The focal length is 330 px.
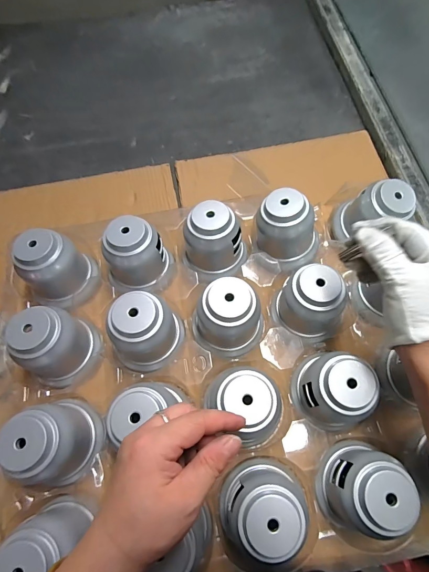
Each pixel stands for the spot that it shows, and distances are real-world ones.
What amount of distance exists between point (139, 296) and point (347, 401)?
238 mm

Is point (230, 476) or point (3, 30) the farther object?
point (3, 30)

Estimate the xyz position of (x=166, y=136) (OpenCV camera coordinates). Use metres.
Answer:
(-0.103, -0.321, 0.746)

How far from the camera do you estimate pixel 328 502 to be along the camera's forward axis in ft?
1.047

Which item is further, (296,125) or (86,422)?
(296,125)

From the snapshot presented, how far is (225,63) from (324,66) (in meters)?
0.242

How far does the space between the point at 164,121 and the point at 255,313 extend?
1.929 feet

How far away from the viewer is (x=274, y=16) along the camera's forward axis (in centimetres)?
92.9

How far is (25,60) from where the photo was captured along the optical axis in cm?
85.0

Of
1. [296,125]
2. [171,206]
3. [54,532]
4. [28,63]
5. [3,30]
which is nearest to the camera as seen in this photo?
[54,532]

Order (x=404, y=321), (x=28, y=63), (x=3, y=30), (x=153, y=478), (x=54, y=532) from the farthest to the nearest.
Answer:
1. (x=3, y=30)
2. (x=28, y=63)
3. (x=54, y=532)
4. (x=404, y=321)
5. (x=153, y=478)

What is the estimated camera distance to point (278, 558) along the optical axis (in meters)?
0.249

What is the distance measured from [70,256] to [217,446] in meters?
0.319

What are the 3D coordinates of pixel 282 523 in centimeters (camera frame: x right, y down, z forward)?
(5.8, 20.5, 26.0)

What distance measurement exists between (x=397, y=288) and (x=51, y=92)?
2.850 feet

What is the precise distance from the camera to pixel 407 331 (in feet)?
0.802

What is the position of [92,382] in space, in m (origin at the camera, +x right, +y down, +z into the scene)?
(-0.152, 0.122, 0.406)

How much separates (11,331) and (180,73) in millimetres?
747

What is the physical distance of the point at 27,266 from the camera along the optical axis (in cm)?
39.9

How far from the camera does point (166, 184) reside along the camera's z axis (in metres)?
0.669

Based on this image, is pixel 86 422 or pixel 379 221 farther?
pixel 86 422

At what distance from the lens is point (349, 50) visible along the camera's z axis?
2.701 feet

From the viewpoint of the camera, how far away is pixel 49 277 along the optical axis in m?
0.417
